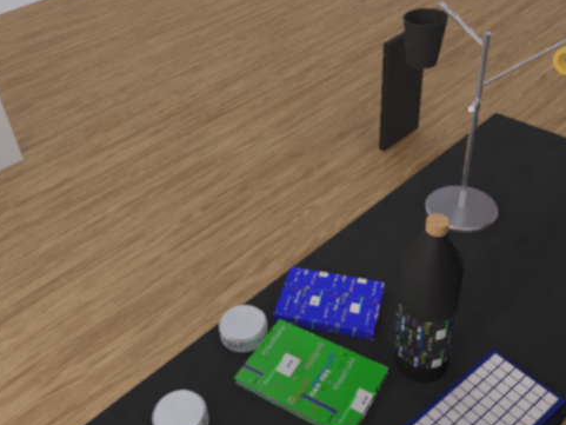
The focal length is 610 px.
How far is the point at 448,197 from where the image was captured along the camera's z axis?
135.8cm

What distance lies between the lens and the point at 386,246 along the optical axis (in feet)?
4.167

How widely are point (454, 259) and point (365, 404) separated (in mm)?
280

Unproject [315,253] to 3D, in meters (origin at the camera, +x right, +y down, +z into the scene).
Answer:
(0.066, 0.085, 1.266)

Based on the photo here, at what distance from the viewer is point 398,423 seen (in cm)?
96.9

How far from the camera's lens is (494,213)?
130.8 cm

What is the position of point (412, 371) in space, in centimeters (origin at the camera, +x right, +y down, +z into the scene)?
(20.8, 25.6, 101.1)

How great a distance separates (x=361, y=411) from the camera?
0.970 m

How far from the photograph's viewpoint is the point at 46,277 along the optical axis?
243.3 centimetres

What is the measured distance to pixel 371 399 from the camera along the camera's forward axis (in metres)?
0.998

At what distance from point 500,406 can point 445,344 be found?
0.407 feet

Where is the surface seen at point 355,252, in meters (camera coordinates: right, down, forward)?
(0.147, 0.082, 1.262)

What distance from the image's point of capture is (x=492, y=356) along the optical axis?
1.038 meters

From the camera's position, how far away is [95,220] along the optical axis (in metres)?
2.688
